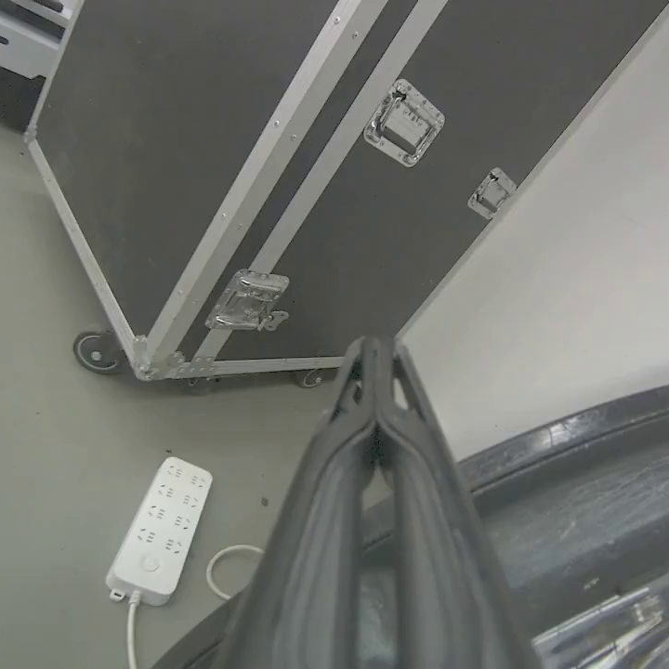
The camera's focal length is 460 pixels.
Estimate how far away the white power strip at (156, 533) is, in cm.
72.7
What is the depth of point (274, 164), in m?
0.701
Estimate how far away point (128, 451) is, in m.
0.830
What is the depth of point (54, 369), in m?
0.873
